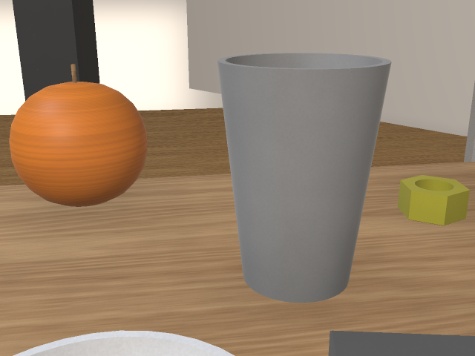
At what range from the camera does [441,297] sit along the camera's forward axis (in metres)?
0.211

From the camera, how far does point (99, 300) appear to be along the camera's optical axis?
0.210 m

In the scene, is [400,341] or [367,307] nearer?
[400,341]

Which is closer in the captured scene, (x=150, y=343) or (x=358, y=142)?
(x=150, y=343)

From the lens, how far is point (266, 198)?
19.3 centimetres

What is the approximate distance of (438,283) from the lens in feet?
0.727

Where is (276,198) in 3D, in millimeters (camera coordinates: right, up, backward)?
(14, -7, -191)

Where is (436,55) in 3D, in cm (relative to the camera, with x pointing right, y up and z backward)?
(131.2, 81.2, -345.2)

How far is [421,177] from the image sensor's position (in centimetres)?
30.5

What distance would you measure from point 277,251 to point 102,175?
0.123m

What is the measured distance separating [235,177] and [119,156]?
4.01 inches

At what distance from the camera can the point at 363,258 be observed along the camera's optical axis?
0.801ft

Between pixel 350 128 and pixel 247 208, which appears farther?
pixel 247 208

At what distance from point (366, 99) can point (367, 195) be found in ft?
0.508

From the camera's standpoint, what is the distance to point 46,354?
14.1 cm

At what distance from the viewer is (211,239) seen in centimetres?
26.5

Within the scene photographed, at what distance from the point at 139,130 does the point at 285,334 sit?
155 mm
